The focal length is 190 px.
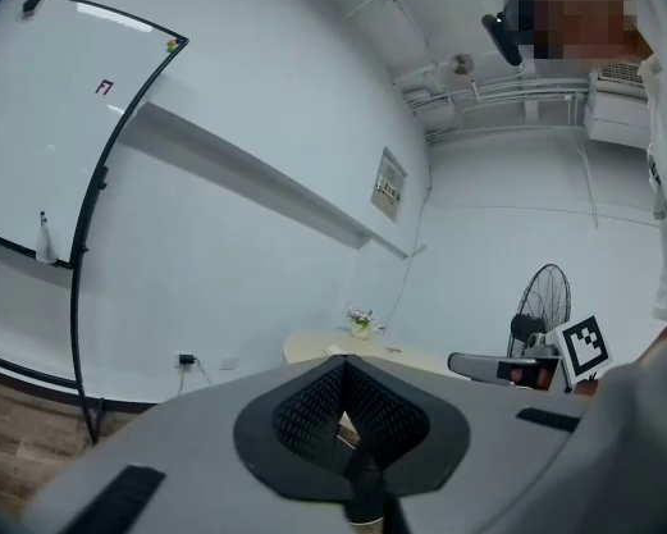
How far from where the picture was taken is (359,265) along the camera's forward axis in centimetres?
159.7

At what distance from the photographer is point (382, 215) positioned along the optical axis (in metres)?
1.541

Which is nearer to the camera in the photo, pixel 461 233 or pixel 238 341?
pixel 238 341

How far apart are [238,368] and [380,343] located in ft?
2.872

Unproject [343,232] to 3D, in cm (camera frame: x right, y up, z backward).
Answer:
(8.0, 27.2, -149.4)

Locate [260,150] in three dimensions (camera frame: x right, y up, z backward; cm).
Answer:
(-34.6, 54.4, -79.1)

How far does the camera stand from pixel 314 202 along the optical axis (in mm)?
1242

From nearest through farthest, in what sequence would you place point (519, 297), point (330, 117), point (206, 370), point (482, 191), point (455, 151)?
point (206, 370) < point (330, 117) < point (519, 297) < point (482, 191) < point (455, 151)

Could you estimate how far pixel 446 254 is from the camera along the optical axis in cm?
182.3

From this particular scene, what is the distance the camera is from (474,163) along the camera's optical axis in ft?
5.654

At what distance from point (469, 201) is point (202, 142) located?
2.308 meters

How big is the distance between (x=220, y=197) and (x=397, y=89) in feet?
6.581

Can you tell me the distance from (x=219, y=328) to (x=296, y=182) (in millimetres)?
892

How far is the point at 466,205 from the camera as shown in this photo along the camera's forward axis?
1747 millimetres

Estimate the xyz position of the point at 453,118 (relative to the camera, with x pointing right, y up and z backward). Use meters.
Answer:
(1.360, 1.683, -1.623)

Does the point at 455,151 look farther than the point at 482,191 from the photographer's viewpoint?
Yes

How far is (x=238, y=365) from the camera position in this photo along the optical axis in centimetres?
105.4

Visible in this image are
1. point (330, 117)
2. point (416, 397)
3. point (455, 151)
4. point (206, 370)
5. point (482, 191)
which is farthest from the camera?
point (455, 151)

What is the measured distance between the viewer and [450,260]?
5.848ft

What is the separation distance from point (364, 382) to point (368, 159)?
1522 millimetres

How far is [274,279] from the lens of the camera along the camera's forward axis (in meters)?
1.144

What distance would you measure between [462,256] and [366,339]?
136.0 centimetres

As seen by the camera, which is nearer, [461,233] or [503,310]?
[503,310]
